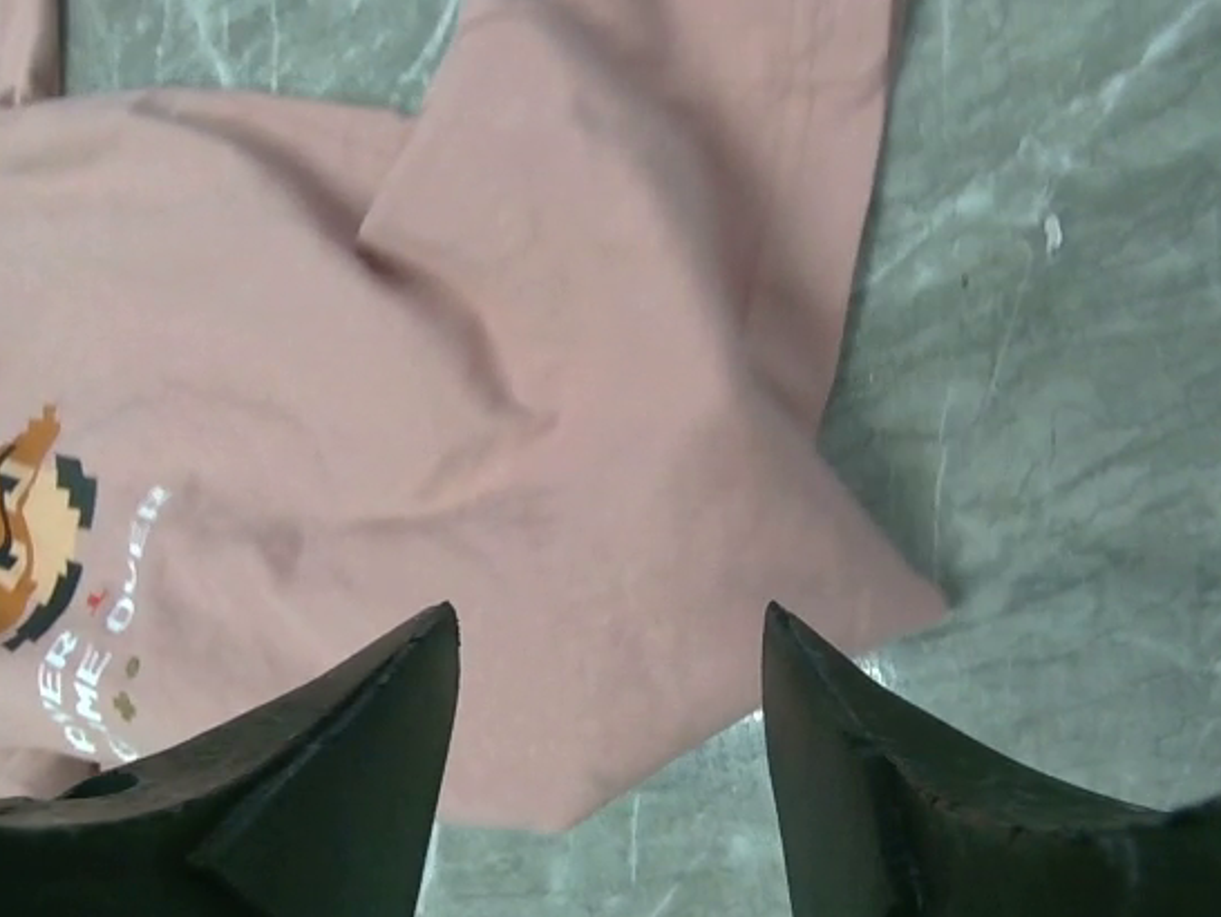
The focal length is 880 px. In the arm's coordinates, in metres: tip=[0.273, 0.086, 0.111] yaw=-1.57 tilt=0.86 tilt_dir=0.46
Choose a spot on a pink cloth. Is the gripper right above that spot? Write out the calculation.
Pink cloth: pixel (285, 374)
Spot straight below the gripper: (773, 556)
Error right in the picture ~ -0.187 m
Error up in the picture ~ 0.049 m
Picture right, in the arm's axes = (cos(yaw), sin(yaw)) = (cos(-1.57), sin(-1.57)) = (0.001, -1.000)
Picture up, in the arm's axes = (-sin(yaw), cos(yaw)) = (1.000, 0.001)
Move = error right * picture right + error up * picture up = -0.187 * (0.001, -1.000) + 0.049 * (1.000, 0.001) = (0.049, 0.187) m
Goal = tip + move = (0.273, 0.086) + (0.049, 0.187) = (0.322, 0.273) m
Length of the move = sqrt(0.049**2 + 0.187**2) = 0.193 m
Lined up (within 0.02 m)? 0.193 >= 0.02, so no
